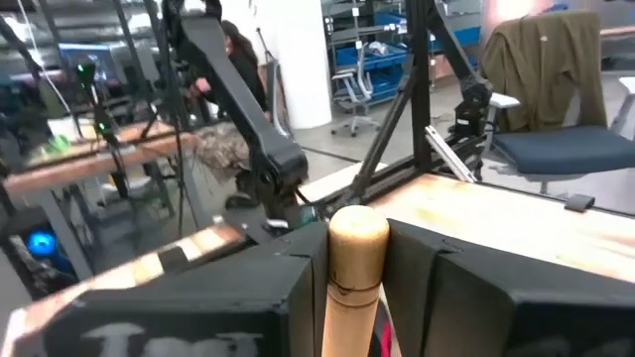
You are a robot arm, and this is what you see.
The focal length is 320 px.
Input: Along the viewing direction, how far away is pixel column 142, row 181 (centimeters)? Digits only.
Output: 274.4
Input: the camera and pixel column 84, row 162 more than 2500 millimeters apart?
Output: no
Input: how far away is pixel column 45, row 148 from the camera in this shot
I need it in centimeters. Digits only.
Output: 179.7
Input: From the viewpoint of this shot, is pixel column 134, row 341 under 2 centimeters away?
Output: no
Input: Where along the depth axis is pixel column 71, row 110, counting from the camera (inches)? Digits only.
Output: 75.3
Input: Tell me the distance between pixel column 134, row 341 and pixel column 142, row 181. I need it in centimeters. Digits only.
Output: 309.2
